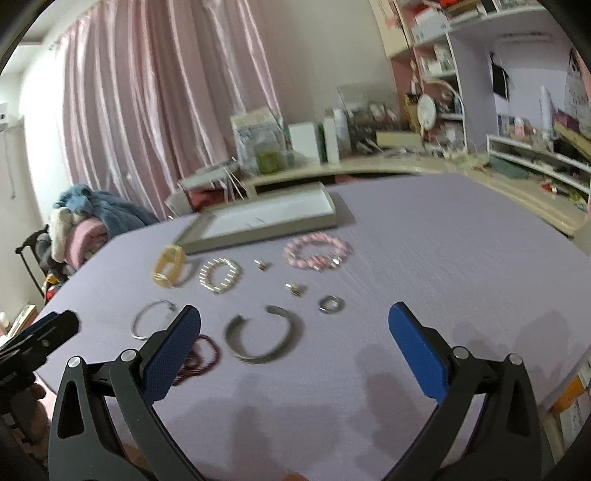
[INFO] direct distance the surface at 280,57–the surface at 197,203 (centimeters): 90.7
[INFO] real distance the surface at 256,198 to the surface at 371,273 (centimeters): 36.1
[INFO] camera depth of the surface at 256,198 (centimeters): 53.6
[INFO] the surface at 371,273 range from camera (centimeters): 25.8
[INFO] direct distance the surface at 305,434–the surface at 167,318 (centimeters): 22.1
[INFO] the surface at 432,283 observed depth (centimeters): 21.6
[INFO] the surface at 305,434 distance from lens (centimeters): 11.6
